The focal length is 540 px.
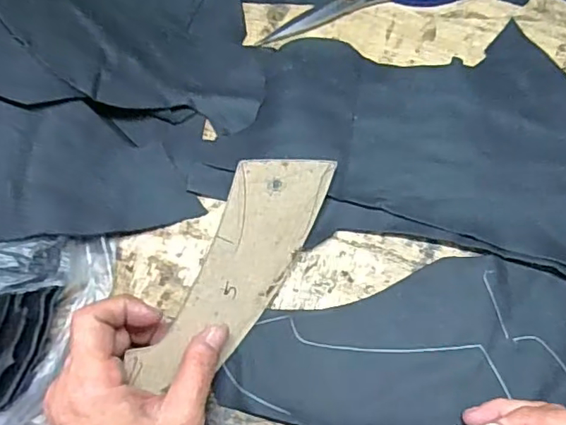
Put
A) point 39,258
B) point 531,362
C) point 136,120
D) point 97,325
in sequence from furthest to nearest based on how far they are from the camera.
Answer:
point 136,120, point 39,258, point 531,362, point 97,325

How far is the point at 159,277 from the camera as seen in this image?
35.0cm

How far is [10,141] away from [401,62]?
0.260 meters

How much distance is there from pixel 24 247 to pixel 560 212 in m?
0.320

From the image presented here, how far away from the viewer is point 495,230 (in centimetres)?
32.7

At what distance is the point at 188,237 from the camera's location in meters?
0.360

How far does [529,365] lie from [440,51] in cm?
23.8

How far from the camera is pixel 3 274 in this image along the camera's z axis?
0.320m

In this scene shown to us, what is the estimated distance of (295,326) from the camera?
0.326 meters

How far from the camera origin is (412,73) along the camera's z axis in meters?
0.389

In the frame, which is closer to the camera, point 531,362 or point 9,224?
point 531,362

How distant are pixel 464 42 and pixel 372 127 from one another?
107 millimetres

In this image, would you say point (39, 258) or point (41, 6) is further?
point (41, 6)

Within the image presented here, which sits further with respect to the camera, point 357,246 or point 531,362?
point 357,246

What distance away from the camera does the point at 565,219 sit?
0.321 meters

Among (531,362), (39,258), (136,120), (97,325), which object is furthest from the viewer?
(136,120)

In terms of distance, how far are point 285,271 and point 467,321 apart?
117 millimetres

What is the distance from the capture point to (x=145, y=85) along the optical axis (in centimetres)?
38.6

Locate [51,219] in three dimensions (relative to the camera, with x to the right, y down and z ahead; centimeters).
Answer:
(-13.4, 0.6, 34.3)

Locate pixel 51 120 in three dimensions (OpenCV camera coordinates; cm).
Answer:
(-13.7, -5.5, 35.9)

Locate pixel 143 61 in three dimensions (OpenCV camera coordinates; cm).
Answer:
(-9.1, -10.1, 39.3)

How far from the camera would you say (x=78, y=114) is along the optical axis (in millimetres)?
365

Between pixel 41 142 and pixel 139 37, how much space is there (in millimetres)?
102
